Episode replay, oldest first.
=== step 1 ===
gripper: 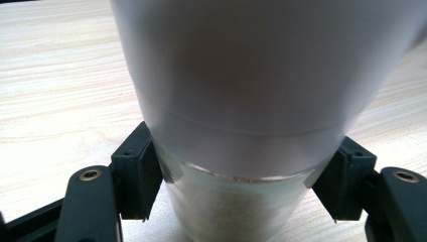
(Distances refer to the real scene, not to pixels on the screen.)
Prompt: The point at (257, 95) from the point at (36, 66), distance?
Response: I'd say 26.2 centimeters.

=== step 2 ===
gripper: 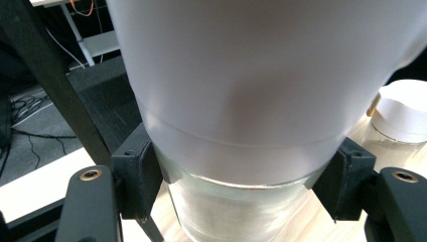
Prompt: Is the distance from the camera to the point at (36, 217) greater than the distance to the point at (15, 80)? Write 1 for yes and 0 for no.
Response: 0

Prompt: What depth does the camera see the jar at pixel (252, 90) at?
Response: 4.3 centimeters, roughly.

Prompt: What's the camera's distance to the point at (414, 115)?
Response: 20.4 centimeters, roughly.

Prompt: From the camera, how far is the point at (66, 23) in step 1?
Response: Roughly 29.2 centimeters from the viewpoint.

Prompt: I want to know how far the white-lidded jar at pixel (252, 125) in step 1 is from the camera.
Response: Depth: 4.8 centimeters.

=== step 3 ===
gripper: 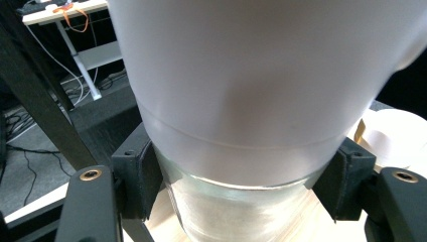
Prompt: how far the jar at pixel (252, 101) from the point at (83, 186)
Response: Around 5.3 centimeters.

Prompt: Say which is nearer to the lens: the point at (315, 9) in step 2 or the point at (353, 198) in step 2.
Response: The point at (315, 9) in step 2 is in front.

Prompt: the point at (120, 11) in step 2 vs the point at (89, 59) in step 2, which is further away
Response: The point at (89, 59) in step 2 is more distant.

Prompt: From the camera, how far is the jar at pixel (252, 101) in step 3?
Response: It's 4.4 centimeters away.

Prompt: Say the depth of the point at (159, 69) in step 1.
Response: Its depth is about 4.7 centimeters.

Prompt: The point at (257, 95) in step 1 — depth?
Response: About 4.3 centimeters from the camera.

